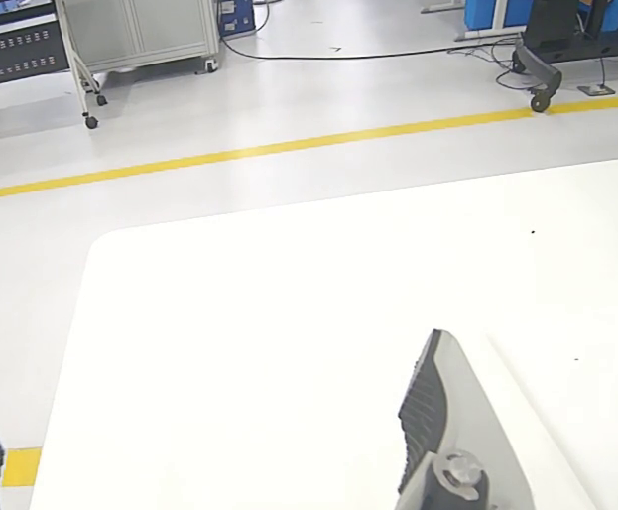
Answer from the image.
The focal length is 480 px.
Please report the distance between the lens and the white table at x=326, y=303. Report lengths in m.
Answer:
0.399
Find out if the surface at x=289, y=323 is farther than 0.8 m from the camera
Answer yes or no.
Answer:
no
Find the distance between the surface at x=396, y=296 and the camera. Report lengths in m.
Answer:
0.404
